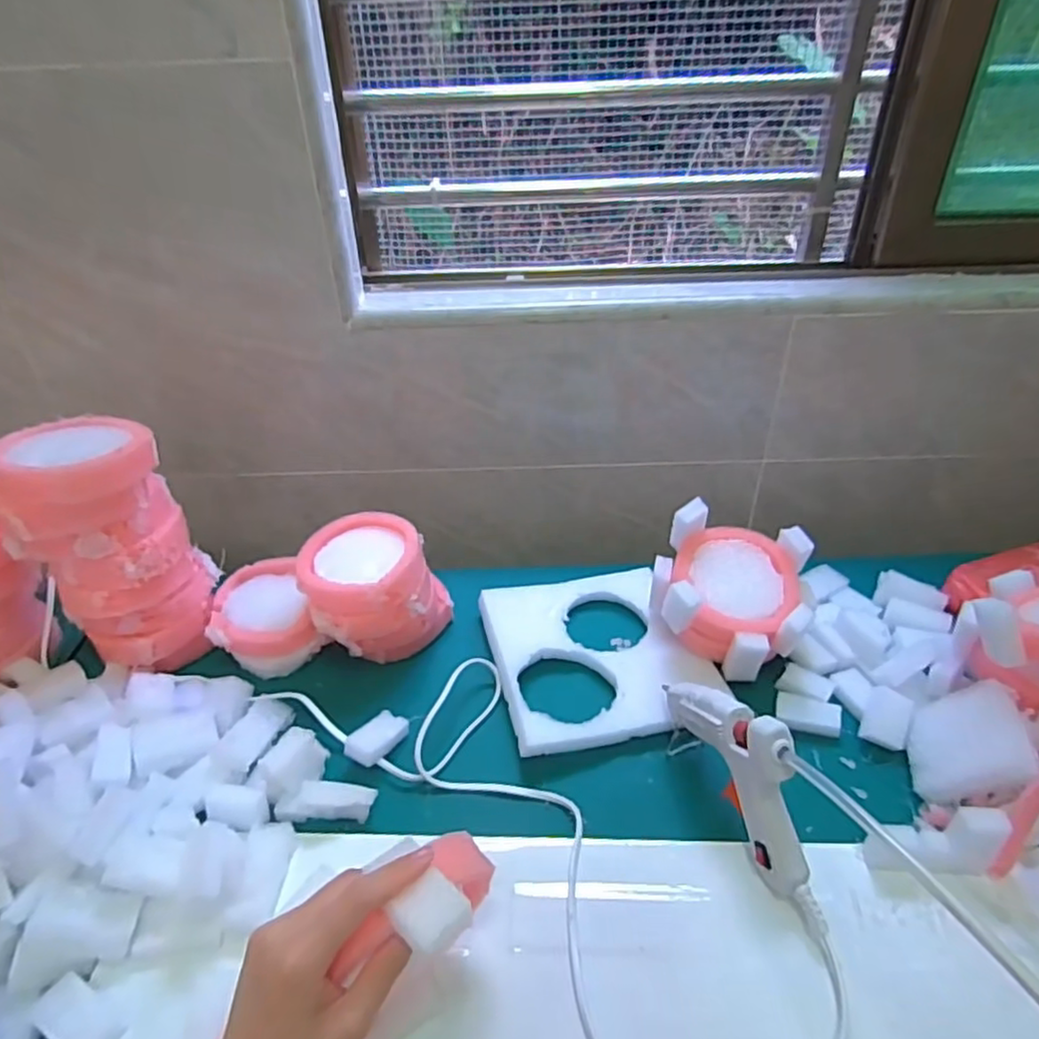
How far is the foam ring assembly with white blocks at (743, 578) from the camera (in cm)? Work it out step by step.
Endpoints: (696, 498), (750, 681)
Actual size ≈ 16.3 cm
Apparent size = √((750 − 696)² + (681 − 498)²) = 191 px
Focal length ≈ 660 px
Depth = focal length × actual size / apparent size = 660 × 16.3 / 191 = 56.3 cm
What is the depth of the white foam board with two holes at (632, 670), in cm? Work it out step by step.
Endpoints: (510, 720), (719, 672)
Actual size ≈ 18.9 cm
Apparent size = √((719 − 510)² + (720 − 672)²) = 214 px
Depth = focal length × actual size / apparent size = 660 × 18.9 / 214 = 58.3 cm
